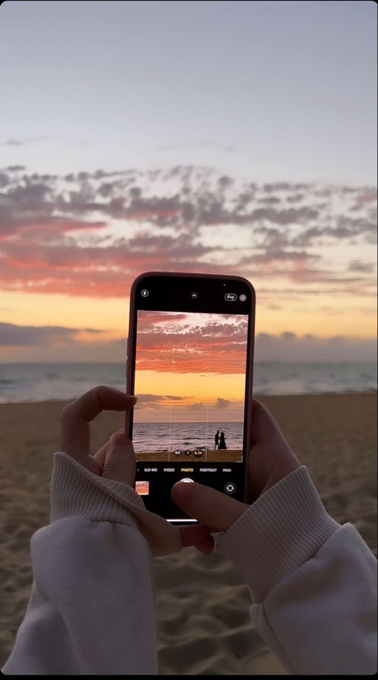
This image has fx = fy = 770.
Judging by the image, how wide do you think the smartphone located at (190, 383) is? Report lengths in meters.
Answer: About 0.076 meters.
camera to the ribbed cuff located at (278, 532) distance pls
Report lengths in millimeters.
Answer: Depth: 368 millimeters.
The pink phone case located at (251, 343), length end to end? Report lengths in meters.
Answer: It comes to about 0.149 meters.
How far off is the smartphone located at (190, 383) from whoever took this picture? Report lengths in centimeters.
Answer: Roughly 47.8 centimeters from the viewpoint.
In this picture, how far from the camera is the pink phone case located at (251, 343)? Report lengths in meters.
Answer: Roughly 0.479 meters.
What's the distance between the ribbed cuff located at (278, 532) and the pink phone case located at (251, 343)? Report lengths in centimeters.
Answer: Straight line: 14.3 centimeters.
